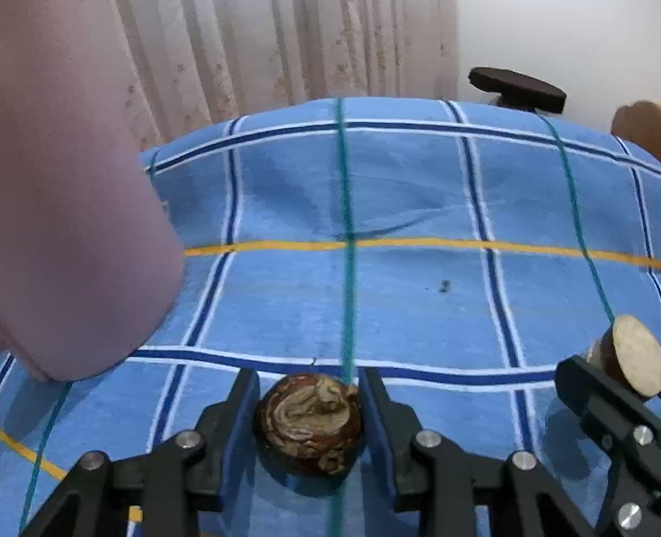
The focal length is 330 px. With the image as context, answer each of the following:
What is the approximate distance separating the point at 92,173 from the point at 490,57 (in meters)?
2.51

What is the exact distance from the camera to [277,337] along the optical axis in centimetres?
14.7

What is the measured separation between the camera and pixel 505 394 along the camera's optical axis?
0.388ft

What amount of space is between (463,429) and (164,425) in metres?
0.12

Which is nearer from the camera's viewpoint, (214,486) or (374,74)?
(214,486)

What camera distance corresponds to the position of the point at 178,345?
14.7 cm

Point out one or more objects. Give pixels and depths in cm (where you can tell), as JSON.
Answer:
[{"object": "blue checked cloth", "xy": [424, 303], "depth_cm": 15.5}, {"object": "large pink jug", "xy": [13, 180]}]

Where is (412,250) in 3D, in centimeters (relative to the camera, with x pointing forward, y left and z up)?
(17.7, -4.6, 1.0)

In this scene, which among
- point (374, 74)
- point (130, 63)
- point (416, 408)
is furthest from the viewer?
point (374, 74)

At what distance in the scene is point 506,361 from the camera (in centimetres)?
13.0

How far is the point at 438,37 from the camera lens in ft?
5.11

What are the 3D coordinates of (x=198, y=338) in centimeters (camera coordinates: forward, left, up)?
(14.9, 6.5, -3.4)

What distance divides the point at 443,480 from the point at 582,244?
19.4cm

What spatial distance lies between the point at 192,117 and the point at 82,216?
0.75 m

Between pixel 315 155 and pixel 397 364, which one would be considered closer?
pixel 397 364

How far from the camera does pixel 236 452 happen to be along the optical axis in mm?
75

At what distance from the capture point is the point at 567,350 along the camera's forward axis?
0.13 metres

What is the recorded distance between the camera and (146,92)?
604 mm
